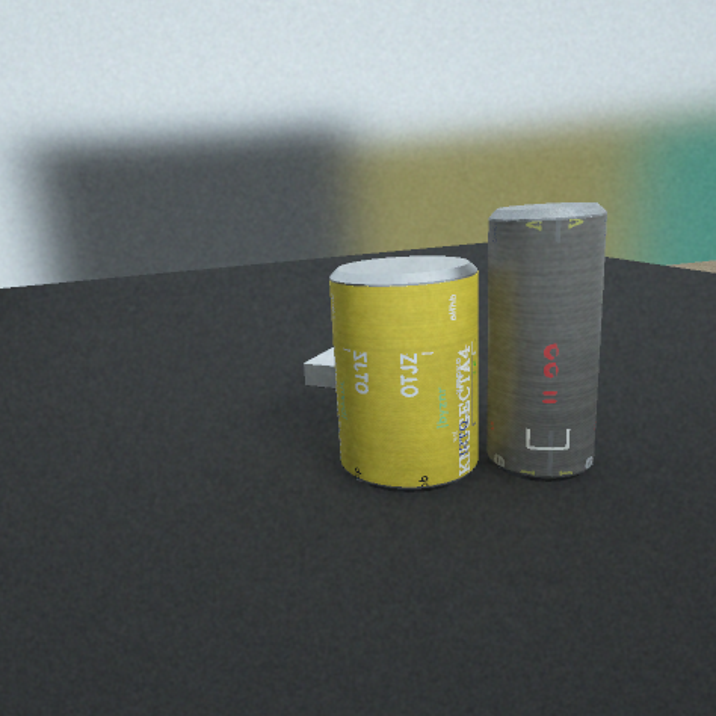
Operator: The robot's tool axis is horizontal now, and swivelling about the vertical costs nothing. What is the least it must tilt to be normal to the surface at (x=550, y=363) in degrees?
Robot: 0 deg
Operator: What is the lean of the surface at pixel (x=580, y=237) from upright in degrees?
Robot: 0 deg
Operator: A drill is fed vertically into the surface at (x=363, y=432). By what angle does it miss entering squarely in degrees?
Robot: 90 deg
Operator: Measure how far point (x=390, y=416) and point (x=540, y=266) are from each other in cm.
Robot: 9.7 cm
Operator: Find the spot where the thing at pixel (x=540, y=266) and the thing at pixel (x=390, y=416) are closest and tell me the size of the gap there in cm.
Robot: 0.6 cm
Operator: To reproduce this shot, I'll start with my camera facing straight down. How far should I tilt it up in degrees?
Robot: 74 deg
